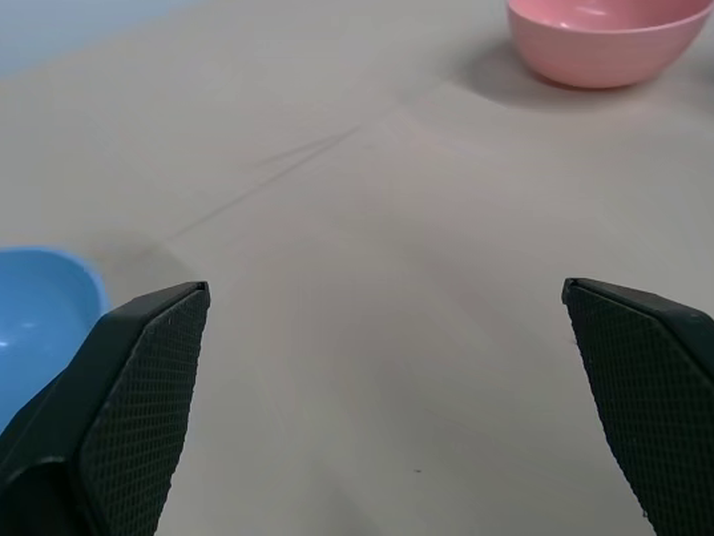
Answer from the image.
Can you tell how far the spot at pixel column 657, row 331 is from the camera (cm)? The camera is 7.5 cm from the spot at pixel column 657, row 331.
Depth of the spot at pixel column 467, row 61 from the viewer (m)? Roughly 0.411 m from the viewpoint.
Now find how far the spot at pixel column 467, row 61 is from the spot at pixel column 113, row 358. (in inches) I get 16.0 in.
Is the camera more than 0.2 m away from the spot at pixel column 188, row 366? No
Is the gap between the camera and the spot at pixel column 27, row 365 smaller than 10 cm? No
